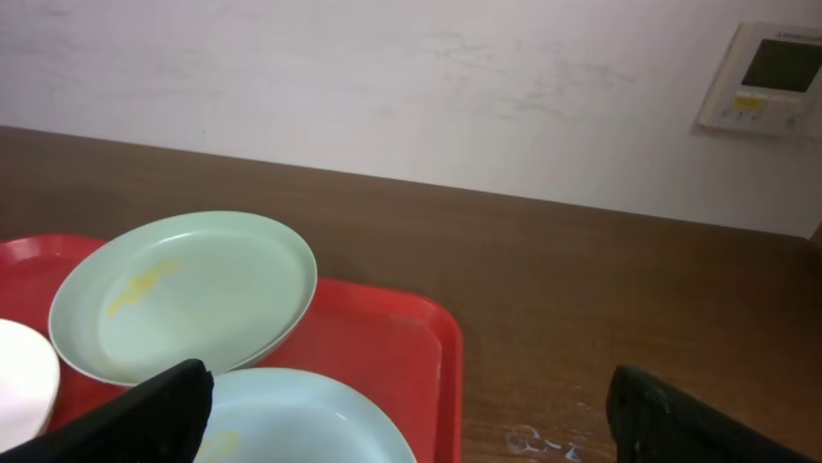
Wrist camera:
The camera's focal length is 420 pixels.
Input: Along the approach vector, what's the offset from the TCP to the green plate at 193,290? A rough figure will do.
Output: Around 0.22 m to go.
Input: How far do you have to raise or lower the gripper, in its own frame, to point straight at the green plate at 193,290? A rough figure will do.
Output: Move the gripper 0.12 m down.
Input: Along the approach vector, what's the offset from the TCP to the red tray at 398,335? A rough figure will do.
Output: Around 0.20 m to go.
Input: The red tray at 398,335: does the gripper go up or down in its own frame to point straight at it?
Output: Move down.
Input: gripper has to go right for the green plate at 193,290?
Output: No
